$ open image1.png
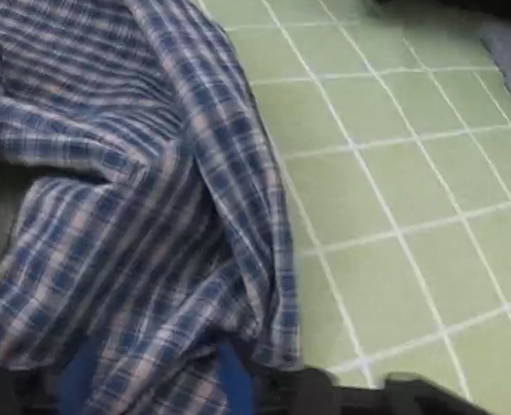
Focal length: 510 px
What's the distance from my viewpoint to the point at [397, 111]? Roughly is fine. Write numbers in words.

Two hundred sixty-one millimetres

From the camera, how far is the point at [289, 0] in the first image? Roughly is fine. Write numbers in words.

Three hundred millimetres

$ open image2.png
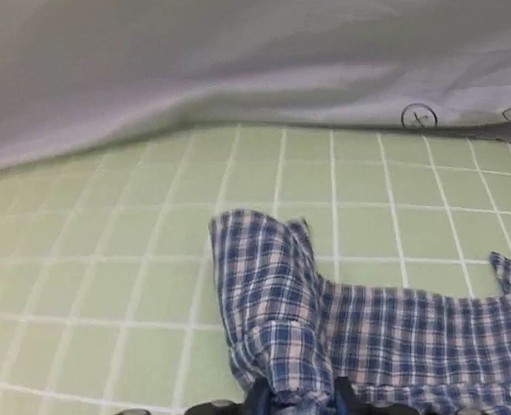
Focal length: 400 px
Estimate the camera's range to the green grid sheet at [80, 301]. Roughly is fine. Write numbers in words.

Two hundred five millimetres

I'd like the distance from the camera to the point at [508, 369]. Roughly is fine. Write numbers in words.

One hundred forty-nine millimetres

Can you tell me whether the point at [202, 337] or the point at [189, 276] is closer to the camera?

The point at [202, 337]

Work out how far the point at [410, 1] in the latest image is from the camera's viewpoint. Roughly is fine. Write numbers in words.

Two hundred sixty-five millimetres

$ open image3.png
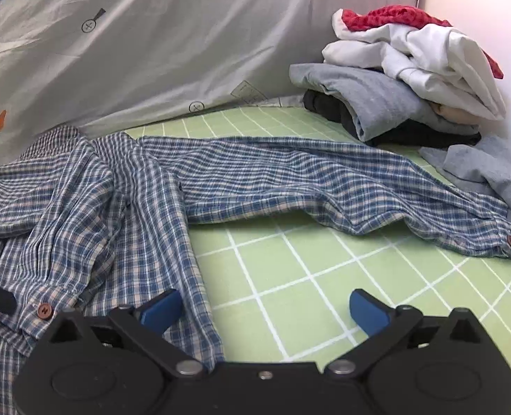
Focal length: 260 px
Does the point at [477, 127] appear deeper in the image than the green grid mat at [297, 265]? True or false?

True

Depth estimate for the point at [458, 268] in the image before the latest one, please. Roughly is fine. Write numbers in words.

One hundred ninety-nine millimetres

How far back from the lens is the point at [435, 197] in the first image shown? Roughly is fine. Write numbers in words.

Two hundred thirty-three millimetres

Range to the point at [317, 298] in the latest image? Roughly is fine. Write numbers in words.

One hundred forty-five millimetres

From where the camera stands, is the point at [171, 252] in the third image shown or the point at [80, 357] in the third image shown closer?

The point at [80, 357] in the third image shown

